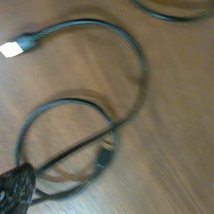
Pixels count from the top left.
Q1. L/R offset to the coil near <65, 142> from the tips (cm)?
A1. left by 7.8 centimetres

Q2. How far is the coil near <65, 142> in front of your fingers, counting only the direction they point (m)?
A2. 0.116 metres

